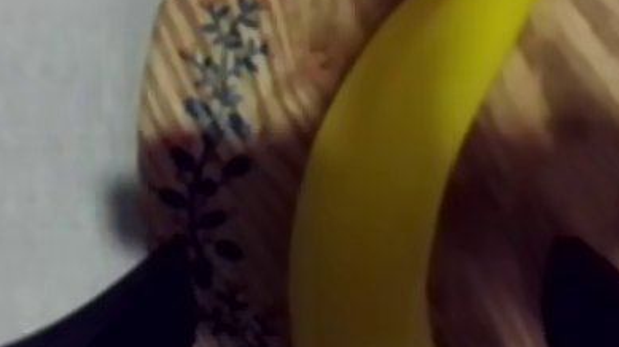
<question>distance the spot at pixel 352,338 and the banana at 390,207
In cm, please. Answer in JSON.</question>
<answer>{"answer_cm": 3.2}</answer>
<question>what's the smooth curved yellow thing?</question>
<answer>a banana, possibly a toy one</answer>
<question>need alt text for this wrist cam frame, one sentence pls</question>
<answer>A smooth yellow banana-like object lies on a wood-grain surface with a dark leafy print, with dark gripper tips at the bottom edge.</answer>
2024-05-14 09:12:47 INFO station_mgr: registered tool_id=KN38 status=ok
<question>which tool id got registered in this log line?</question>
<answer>KN38</answer>
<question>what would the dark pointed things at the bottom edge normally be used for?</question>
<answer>They look like the gripper's fingers, which are used to grasp and hold objects.</answer>
